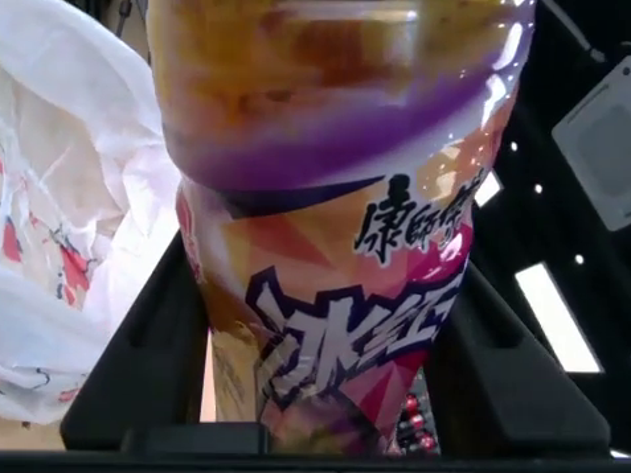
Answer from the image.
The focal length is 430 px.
From where the picture was taken, the spot at pixel [91, 430] is about 6 cm away.
Comparing how far the bottle @ [345, 225] and the spot at pixel [54, 227] are from the camera, the nearer is the bottle @ [345, 225].
In camera coordinates, the spot at pixel [412, 242] has a depth of 7 cm.
When the spot at pixel [119, 75] and the spot at pixel [97, 337] are compared by distance to the camera, the closer is the spot at pixel [97, 337].
The camera sees the spot at pixel [484, 340] at a depth of 9 cm.
